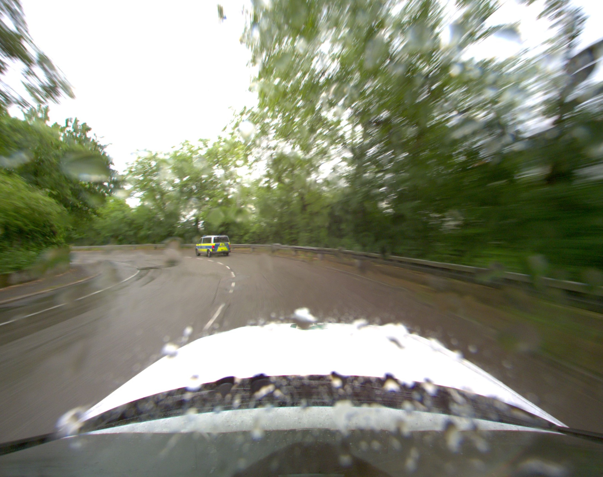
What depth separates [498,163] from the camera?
22.1 feet

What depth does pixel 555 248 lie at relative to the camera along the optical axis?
4.81 meters

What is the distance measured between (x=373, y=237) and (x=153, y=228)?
36626mm

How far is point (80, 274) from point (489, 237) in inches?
740

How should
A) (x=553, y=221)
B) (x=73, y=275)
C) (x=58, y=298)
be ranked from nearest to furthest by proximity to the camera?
(x=553, y=221), (x=58, y=298), (x=73, y=275)

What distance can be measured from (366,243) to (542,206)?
709 cm

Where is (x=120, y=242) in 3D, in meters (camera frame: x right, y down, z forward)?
(-31.64, 0.86, 38.53)

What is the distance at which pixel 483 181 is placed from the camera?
21.9 ft

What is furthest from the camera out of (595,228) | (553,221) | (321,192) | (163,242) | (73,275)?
(163,242)

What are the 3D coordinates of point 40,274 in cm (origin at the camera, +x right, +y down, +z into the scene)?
(-1243, 174, 1057)

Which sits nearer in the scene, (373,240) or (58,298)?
(58,298)

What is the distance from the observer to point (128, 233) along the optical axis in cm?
3579

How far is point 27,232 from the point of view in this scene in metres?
11.4

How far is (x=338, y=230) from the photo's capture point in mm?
15500

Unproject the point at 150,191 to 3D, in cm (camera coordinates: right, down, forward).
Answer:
(-2153, -627, 3136)

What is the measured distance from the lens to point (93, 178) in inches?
687

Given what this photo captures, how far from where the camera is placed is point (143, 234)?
118 ft

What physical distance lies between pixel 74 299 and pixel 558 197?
44.0ft

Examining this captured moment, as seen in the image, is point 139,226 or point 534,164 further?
point 139,226

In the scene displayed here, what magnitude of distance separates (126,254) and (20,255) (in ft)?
72.2

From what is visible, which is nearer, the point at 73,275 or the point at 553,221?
the point at 553,221

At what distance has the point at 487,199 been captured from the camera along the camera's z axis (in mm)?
7228

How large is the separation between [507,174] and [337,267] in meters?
6.47
